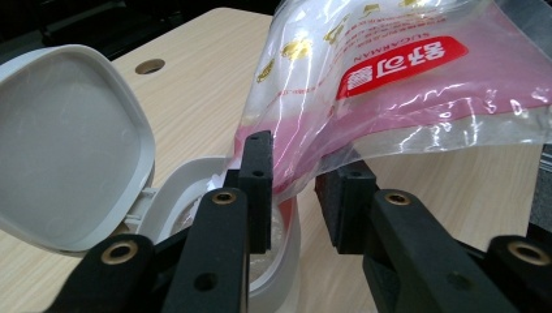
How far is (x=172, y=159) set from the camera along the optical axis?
311mm

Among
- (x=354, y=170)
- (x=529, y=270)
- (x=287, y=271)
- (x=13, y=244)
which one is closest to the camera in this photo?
(x=529, y=270)

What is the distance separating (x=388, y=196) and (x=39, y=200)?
4.87 inches

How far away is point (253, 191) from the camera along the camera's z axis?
0.262 feet

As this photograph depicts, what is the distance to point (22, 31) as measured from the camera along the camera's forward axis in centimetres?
127.4

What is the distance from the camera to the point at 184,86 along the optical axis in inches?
16.12

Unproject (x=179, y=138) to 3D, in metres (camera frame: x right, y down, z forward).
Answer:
(-0.115, -0.021, 0.333)

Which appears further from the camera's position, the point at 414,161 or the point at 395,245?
the point at 414,161

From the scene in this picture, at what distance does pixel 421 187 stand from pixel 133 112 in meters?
0.24

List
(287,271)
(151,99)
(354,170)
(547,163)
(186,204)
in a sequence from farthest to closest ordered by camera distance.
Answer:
(547,163) > (151,99) > (186,204) > (287,271) > (354,170)

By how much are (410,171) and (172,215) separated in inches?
8.62

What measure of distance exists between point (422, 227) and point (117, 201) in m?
0.14

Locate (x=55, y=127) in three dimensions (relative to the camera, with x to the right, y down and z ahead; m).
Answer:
(-0.089, -0.012, 0.113)

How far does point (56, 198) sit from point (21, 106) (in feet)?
0.12

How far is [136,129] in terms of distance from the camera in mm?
154

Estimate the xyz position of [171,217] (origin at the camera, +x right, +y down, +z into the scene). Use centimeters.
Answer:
(-5.8, 3.3, 15.7)

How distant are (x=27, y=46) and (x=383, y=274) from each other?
165.4 cm

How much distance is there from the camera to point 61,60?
0.11 metres

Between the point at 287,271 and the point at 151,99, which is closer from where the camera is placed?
the point at 287,271

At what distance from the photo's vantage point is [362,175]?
3.18 inches

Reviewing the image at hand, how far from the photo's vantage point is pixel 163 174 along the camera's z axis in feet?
0.97

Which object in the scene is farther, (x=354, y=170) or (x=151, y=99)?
(x=151, y=99)

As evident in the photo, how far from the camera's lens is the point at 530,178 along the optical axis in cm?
25.3
